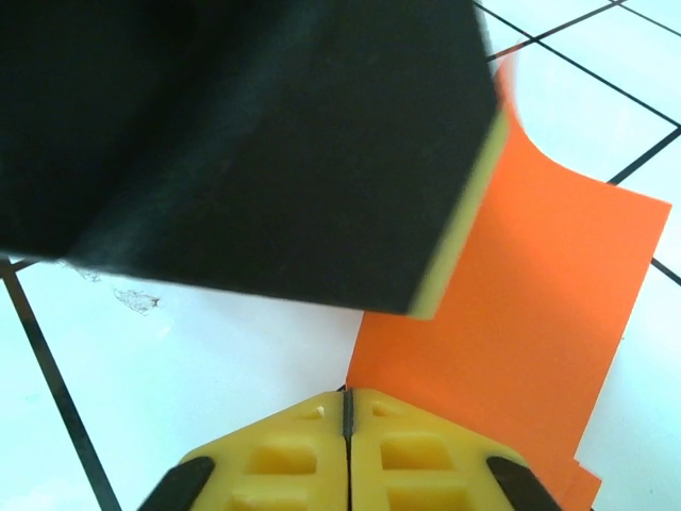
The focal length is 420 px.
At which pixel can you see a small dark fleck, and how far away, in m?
(155,302), 0.139 m

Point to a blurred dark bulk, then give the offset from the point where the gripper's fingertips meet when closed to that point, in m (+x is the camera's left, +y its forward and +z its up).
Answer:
(246, 138), offset (0.010, -0.060, 0.044)

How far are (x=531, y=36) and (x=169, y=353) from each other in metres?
0.279

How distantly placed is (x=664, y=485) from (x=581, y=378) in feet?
0.114

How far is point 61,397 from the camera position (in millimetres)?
120

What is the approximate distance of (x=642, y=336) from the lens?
0.149 m

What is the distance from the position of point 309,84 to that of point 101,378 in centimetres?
12.2

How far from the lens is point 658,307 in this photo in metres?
0.157

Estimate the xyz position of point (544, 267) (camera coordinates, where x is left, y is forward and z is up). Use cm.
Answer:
(-7.5, 15.3, -0.3)

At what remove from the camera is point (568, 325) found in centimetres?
14.3

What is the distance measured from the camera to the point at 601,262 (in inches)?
6.09

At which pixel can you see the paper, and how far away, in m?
(532,287), 0.148 m

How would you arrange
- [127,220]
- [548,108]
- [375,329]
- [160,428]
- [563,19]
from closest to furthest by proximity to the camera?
[127,220], [160,428], [375,329], [548,108], [563,19]

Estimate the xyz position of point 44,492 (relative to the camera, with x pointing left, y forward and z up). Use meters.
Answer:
(0.076, 0.107, -0.060)

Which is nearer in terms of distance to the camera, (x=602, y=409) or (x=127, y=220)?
(x=127, y=220)

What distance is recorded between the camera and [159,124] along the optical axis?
1.36 inches

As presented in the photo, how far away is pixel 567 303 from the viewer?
147mm

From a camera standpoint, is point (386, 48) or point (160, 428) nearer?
point (386, 48)

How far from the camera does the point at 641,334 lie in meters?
0.149

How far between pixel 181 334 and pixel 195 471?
7.9cm
